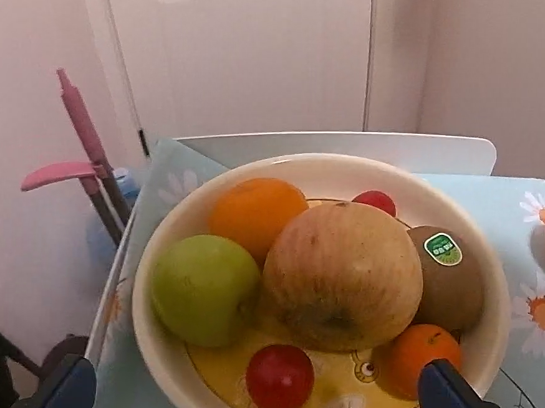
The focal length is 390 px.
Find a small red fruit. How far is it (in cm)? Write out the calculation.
Position in the image: (280, 370)
Edge pixels: (245, 379), (313, 379)
Apparent span = 313 − 245 = 68 px
Real span ≈ 3.0 cm
Depth = focal length × real span / apparent span = 390 × 3.0 / 68 = 17.2 cm
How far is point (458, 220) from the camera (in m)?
0.21
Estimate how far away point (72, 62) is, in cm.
84.8
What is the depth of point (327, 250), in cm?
14.6
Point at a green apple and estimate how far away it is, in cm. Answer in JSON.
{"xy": [204, 283], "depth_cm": 16.9}
